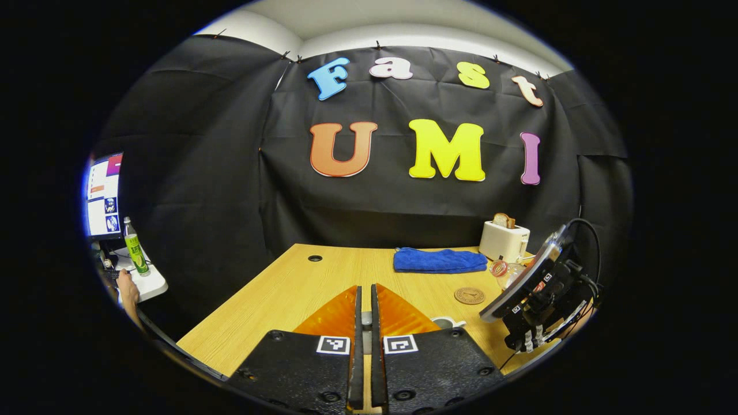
For this image, determine the depth of the spot at pixel 379,162. [inches] Roughly is fine. Number only. Answer: 29
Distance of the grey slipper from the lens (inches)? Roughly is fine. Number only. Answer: no grey slipper in view
Let me know the depth of the spot at pixel 251,241. [inches] Roughly is fine. Number only. Answer: 29
Pick the farther one: the blue towel or the spot at pixel 438,123. Answer: spot at pixel 438,123
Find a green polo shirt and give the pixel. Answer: green polo shirt not found
